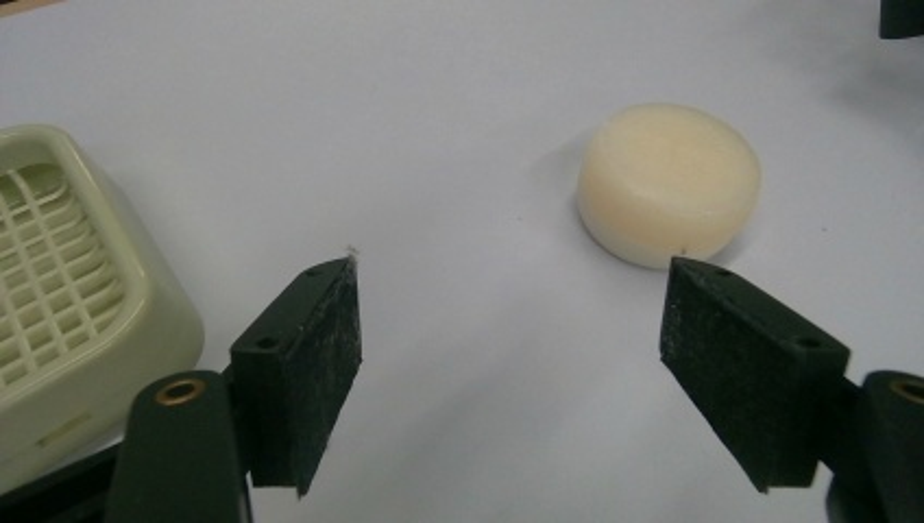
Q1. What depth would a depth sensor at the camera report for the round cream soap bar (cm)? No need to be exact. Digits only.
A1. 17

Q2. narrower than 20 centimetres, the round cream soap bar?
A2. Yes

